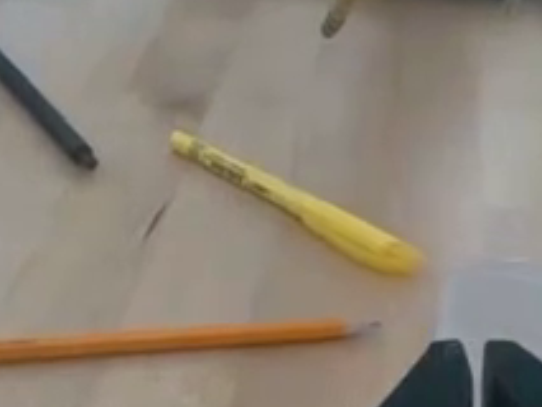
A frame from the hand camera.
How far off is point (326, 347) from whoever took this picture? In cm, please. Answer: About 31 cm.
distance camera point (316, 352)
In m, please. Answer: About 0.31 m.
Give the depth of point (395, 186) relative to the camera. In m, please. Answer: About 0.39 m.
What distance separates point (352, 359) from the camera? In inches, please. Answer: About 12 in.
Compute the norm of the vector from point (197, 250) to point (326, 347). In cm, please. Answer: About 7 cm.
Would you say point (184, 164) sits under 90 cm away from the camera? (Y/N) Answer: Y.
